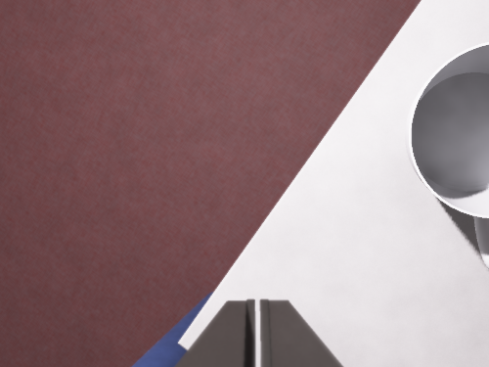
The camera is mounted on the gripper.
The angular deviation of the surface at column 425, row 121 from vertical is 90 deg.
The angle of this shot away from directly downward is 14 deg.
